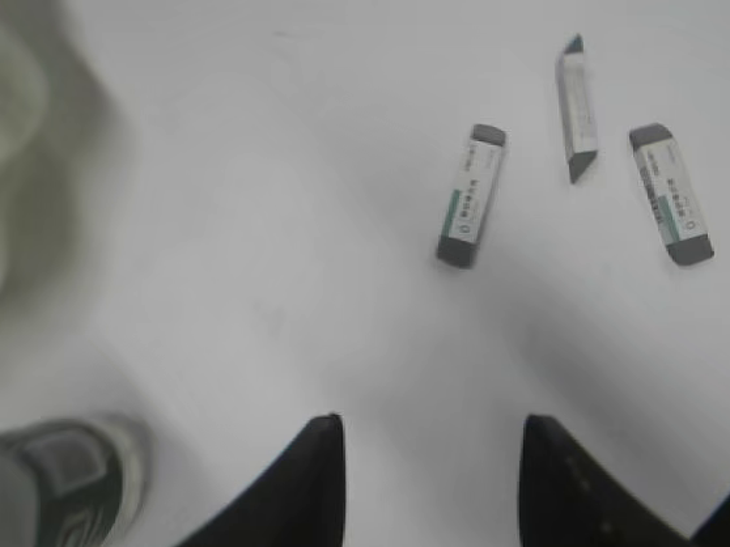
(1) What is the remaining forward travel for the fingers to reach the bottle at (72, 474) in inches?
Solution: 3.2 inches
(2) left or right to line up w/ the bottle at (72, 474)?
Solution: left
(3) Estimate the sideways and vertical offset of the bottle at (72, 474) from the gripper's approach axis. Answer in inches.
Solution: 4.7 inches to the left, then 2.4 inches down
